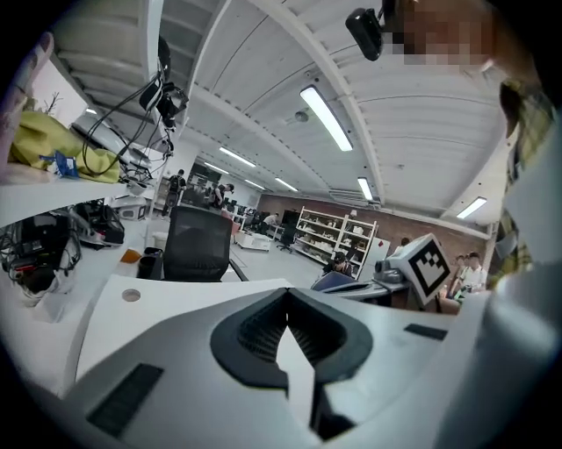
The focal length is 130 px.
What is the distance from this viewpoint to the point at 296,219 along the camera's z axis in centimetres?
518.2

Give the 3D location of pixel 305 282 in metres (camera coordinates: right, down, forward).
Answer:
(0.448, 1.318, 2.744)

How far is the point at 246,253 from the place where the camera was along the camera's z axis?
3372 millimetres

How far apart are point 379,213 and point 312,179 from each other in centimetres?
267.0

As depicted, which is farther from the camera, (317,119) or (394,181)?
(394,181)

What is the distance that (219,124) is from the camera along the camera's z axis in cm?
272.8

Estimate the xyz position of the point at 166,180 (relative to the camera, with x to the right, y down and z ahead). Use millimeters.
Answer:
(-4329, -1571, 3785)

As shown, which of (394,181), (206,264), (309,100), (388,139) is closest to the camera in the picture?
(206,264)

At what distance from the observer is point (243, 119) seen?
2257 mm

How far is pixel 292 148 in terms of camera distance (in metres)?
3.10

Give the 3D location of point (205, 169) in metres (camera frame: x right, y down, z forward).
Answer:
(-3.154, -2.142, 4.654)

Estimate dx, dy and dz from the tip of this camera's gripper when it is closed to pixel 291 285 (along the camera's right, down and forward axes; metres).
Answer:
(0.034, 0.312, 0.619)

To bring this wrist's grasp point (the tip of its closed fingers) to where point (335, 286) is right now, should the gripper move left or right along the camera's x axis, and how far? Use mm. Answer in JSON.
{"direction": "right", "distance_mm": 407}

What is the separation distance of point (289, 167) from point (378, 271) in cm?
447.5

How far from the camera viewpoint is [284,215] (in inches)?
214.88

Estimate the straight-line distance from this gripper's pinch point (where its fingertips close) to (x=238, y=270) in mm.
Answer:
934

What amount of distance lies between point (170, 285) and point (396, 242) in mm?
5112

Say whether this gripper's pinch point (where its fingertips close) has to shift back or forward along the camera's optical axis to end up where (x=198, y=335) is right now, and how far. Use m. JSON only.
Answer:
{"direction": "back", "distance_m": 0.063}

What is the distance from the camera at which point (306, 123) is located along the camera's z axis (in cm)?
207.4

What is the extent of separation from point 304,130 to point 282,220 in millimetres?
3503

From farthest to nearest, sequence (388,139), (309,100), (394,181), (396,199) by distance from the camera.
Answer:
1. (396,199)
2. (394,181)
3. (388,139)
4. (309,100)

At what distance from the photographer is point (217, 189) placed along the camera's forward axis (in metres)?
2.99

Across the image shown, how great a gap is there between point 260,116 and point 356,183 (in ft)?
10.53

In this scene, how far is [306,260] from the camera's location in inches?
178.29

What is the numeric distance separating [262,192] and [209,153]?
107.17 inches

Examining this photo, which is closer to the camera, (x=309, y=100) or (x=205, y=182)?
(x=309, y=100)
